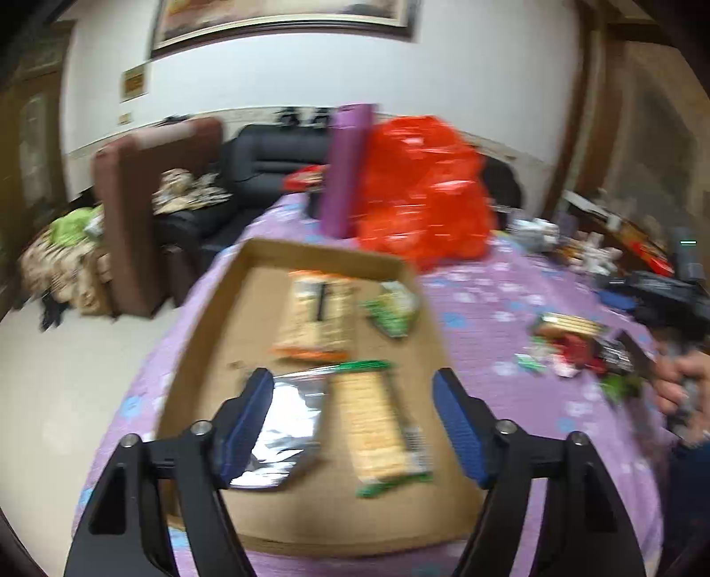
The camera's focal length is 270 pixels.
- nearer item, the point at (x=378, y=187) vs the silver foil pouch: silver foil pouch
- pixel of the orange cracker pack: (x=317, y=315)
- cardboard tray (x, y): (x=320, y=251)
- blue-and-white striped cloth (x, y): Not in this picture.
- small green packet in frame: Yes.
